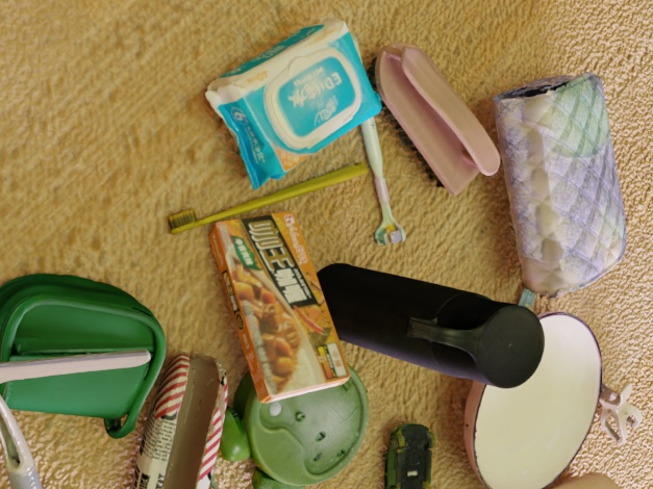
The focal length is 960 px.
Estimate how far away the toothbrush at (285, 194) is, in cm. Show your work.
Edge pixels: (168, 225), (366, 166)
Real size parallel to the image plane ≈ 17.5 cm
Size in the image = √((366 − 168)² + (225 − 166)²) = 207 px
Distance from the camera = focal length × real size ÷ size in the image = 960 × 17.5 ÷ 207 = 81.2 cm
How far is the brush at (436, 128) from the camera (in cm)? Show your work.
Edge pixels: (384, 47), (476, 177)
Real size parallel to the image plane ≈ 14.0 cm
Size in the image = √((476 − 384)² + (177 − 47)²) = 159 px
Distance from the camera = focal length × real size ÷ size in the image = 960 × 14.0 ÷ 159 = 84.5 cm
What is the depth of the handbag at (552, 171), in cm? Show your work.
Edge pixels: (543, 79), (578, 290)
Real size parallel to the image plane ≈ 20.3 cm
Size in the image = √((578 − 543)² + (290 − 79)²) = 214 px
Distance from the camera = focal length × real size ÷ size in the image = 960 × 20.3 ÷ 214 = 91.1 cm
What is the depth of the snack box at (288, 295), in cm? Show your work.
Edge pixels: (250, 217), (306, 392)
Real size parallel to the image plane ≈ 15.2 cm
Size in the image = √((306 − 250)² + (392 − 217)²) = 184 px
Distance from the camera = focal length × real size ÷ size in the image = 960 × 15.2 ÷ 184 = 79.3 cm
